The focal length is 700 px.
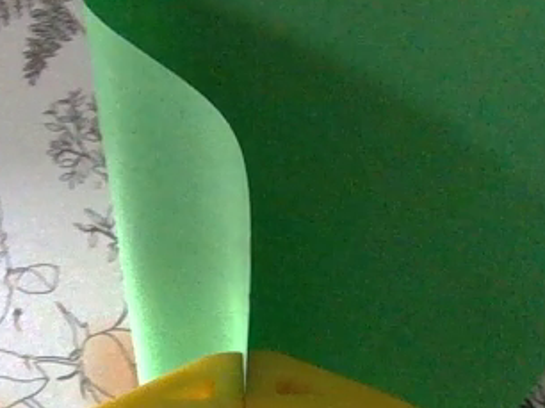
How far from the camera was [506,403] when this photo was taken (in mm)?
107

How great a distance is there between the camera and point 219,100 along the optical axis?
0.121 m

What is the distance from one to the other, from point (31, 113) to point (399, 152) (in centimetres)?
7.3

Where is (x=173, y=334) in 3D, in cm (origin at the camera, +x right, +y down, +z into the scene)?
(-1.7, 2.2, 12.3)

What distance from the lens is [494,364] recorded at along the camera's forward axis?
0.353ft

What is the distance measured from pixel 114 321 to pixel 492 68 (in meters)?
0.078

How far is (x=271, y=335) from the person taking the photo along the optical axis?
4.60 inches

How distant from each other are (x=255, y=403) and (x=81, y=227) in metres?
0.065

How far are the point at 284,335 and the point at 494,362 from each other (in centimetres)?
3.2

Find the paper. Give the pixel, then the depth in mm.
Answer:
[460,88], 108 mm

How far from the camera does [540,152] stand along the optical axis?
105 millimetres

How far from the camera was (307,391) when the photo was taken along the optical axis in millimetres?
82

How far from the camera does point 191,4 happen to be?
12.3 centimetres

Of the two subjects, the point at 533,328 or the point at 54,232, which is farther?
the point at 54,232

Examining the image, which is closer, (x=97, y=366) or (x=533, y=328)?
(x=533, y=328)

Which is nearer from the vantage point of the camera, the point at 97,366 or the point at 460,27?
the point at 460,27

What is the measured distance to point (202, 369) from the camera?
0.086m

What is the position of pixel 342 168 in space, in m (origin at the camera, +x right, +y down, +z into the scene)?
(0.011, -0.006, 0.115)
